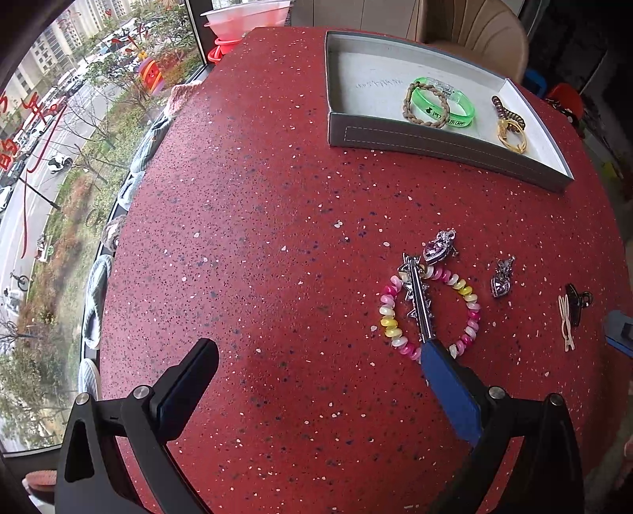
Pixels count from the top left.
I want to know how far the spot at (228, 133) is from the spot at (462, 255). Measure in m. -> It's about 0.193 m.
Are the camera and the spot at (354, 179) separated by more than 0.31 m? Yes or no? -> no
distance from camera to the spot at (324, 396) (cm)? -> The camera is 11.4 cm from the spot at (324, 396).
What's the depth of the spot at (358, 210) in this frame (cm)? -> Roughly 14.4 cm.
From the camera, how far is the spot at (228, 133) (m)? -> Roughly 0.162 m from the viewpoint.
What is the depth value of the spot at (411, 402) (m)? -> Depth: 0.113 m.
